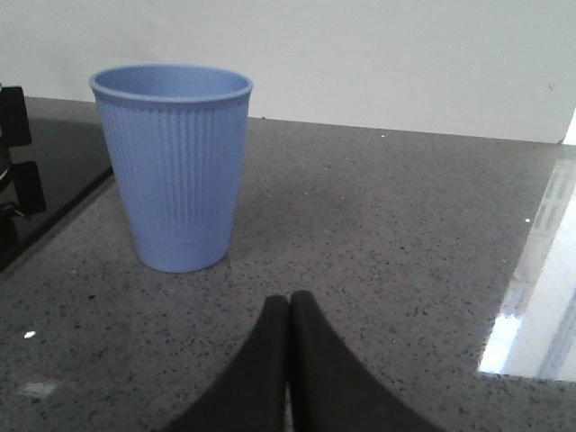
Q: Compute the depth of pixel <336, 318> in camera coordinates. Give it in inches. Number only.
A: 9.1
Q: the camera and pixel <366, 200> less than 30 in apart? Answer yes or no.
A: Yes
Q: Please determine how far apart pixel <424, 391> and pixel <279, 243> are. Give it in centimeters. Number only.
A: 13.1
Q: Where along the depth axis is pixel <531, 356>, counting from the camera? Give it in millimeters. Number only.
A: 220
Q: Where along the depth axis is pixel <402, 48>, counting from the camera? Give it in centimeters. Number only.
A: 49.7
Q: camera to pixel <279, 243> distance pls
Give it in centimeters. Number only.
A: 29.4
